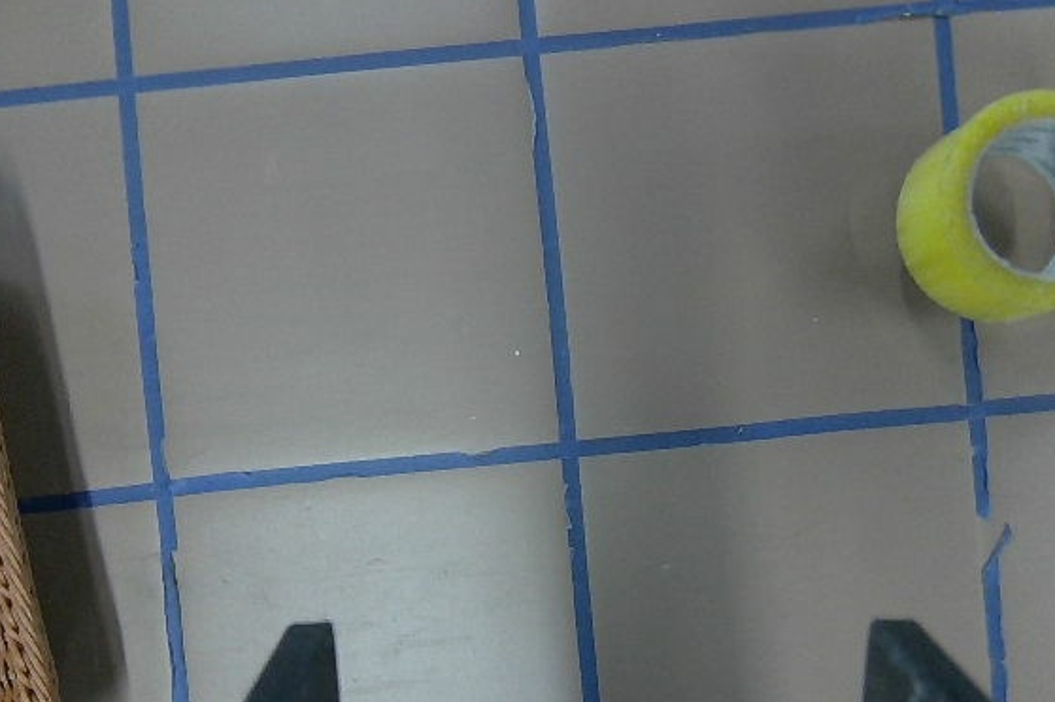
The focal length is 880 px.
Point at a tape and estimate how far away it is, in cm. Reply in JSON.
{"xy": [1035, 127], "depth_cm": 46.8}
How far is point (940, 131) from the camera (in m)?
0.518
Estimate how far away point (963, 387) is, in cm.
51.9
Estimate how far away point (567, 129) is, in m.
0.518
